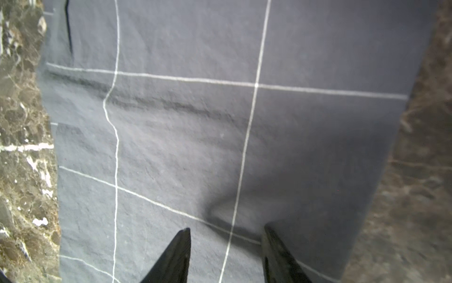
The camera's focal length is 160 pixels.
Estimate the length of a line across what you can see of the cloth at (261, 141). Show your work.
Actual size: about 25.7 cm
Opposite edges: (54, 141), (392, 141)
Size in the image = 392 - 54 = 338 px
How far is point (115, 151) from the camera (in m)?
0.128
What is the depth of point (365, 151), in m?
0.076
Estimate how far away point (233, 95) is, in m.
0.091
